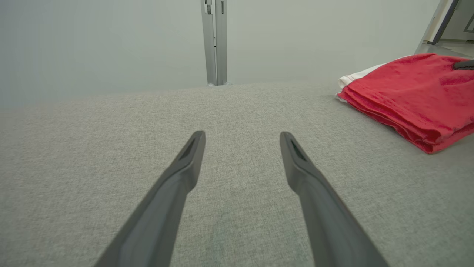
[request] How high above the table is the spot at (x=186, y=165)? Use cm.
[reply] 8.3cm
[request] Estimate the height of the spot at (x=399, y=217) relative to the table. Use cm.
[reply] 0.0cm
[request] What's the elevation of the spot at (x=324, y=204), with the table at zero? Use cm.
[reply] 8.3cm
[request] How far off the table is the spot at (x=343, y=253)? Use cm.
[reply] 8.4cm
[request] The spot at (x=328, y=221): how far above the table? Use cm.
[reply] 8.3cm
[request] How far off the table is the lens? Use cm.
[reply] 14.4cm
